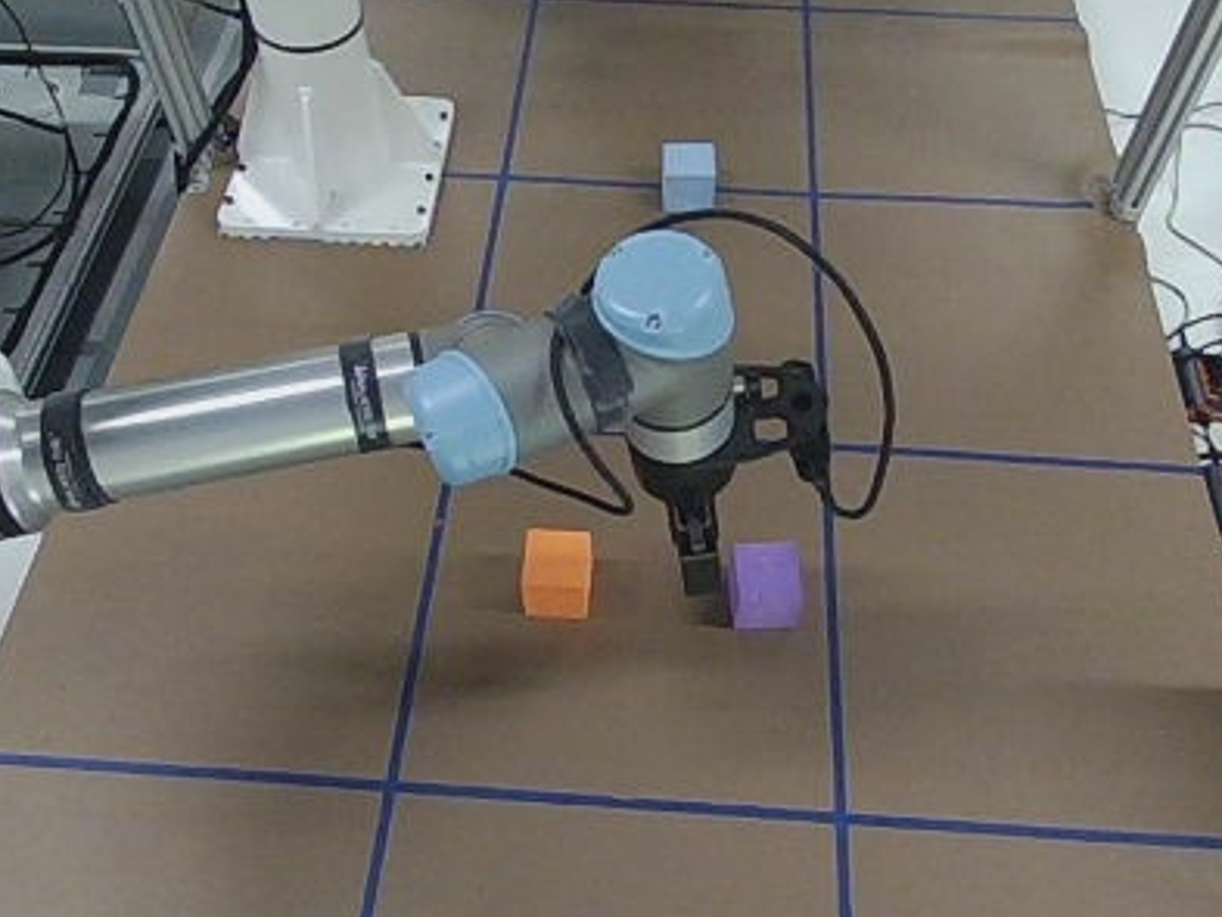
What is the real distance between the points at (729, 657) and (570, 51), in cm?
95.5
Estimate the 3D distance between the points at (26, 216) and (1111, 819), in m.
2.376
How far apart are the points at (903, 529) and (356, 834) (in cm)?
60.6
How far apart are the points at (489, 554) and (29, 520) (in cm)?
49.4
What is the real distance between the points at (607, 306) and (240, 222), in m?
0.922
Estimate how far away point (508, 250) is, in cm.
140.0
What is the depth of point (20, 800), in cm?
101.2
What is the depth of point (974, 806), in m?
1.009
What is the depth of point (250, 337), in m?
1.318
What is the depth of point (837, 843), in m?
0.991
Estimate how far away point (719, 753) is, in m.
1.037
